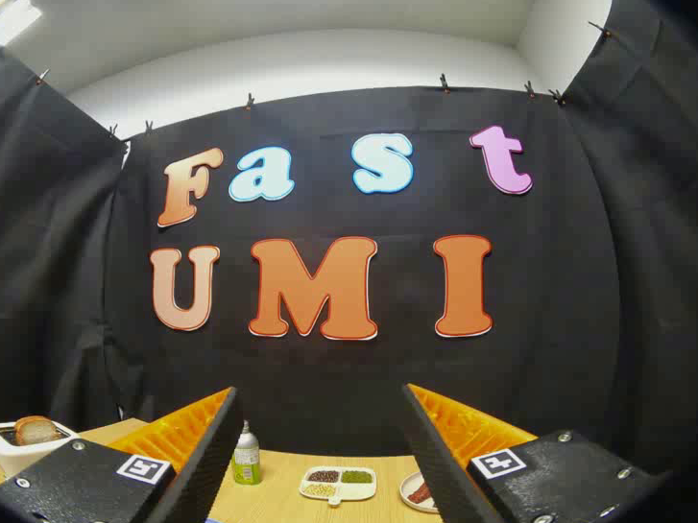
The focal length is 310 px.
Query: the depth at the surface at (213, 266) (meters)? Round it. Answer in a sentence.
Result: Seen from the camera, the surface at (213, 266) lies at a depth of 0.96m.
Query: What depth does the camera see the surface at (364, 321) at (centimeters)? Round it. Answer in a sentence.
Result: The estimated depth of the surface at (364, 321) from the camera is 84cm.
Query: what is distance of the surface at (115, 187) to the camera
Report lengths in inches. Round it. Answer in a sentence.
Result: From the viewpoint of this photo, the surface at (115, 187) is 46in away.
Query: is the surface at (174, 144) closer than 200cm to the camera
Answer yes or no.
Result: Yes
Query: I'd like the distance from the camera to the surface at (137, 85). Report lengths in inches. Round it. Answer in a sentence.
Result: The z-distance from the camera to the surface at (137, 85) is 72in.
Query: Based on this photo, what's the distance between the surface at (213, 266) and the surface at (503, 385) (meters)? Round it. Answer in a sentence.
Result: The surface at (213, 266) and the surface at (503, 385) are 0.99m apart.
